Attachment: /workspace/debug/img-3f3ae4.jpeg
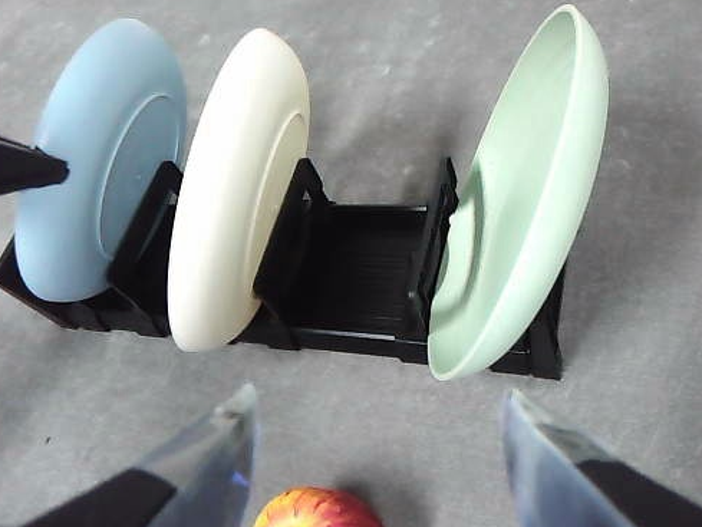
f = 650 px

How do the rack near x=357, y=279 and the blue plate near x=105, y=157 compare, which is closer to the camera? blue plate
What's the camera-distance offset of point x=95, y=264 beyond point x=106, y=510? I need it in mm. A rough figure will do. 347
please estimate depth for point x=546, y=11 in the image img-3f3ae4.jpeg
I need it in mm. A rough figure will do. 546
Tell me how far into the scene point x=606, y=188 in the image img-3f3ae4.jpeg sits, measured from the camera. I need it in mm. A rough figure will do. 434
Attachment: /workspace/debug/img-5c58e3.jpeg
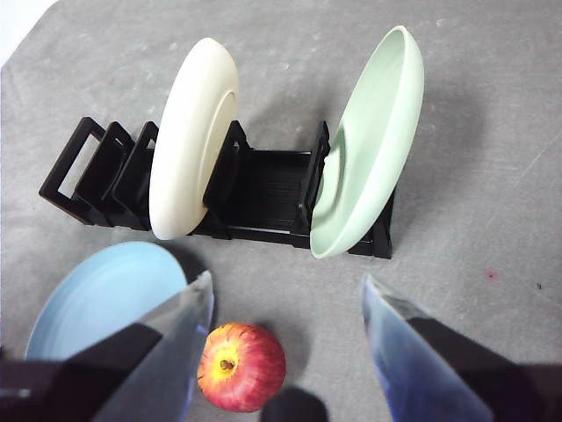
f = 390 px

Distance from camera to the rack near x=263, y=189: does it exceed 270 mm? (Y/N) Y
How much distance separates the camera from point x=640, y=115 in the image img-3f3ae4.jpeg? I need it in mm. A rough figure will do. 455
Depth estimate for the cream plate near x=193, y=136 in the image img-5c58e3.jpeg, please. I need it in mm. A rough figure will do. 311
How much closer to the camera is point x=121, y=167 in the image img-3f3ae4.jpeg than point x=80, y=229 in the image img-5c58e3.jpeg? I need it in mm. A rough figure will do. 101
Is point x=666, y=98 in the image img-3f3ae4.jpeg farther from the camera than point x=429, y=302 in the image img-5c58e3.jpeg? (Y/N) Y
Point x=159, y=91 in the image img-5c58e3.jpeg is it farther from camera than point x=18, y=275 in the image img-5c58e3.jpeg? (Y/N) Y
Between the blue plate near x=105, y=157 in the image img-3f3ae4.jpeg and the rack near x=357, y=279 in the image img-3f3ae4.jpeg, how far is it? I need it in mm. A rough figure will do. 181
